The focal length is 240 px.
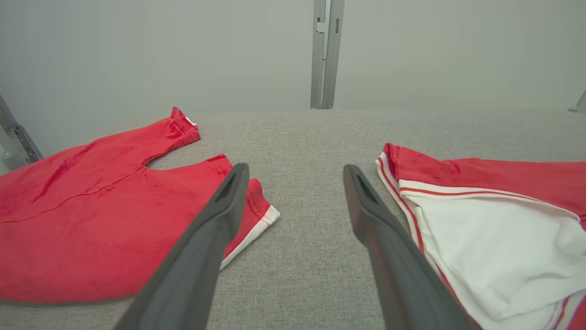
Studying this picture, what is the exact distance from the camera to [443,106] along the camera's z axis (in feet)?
2.644

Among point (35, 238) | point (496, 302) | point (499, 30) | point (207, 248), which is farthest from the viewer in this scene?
point (499, 30)

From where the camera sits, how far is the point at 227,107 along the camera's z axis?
2.482 feet

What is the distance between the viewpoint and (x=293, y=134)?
0.368 m

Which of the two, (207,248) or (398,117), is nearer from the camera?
(207,248)

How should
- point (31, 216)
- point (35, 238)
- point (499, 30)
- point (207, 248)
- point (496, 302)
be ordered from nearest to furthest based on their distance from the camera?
1. point (207, 248)
2. point (496, 302)
3. point (35, 238)
4. point (31, 216)
5. point (499, 30)

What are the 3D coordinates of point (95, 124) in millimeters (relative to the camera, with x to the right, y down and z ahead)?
(-654, -133, 754)

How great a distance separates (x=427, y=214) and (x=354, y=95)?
2.012 ft

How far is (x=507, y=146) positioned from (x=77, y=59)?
1014 millimetres

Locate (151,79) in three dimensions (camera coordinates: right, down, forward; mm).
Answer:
(-421, -255, 688)

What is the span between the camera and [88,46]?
621mm

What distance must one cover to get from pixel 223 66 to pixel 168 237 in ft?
1.992

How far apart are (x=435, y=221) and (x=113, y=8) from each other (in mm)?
832

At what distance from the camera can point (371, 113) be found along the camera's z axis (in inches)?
17.30

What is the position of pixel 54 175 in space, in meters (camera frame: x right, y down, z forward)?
(-0.299, 0.013, 0.281)

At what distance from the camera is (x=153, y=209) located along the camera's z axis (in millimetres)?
229

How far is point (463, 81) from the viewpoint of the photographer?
29.93 inches

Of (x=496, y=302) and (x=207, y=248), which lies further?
(x=496, y=302)

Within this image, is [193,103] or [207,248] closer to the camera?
[207,248]

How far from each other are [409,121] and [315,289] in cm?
32.9

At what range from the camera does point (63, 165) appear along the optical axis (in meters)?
0.297

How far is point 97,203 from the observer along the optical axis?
245 mm
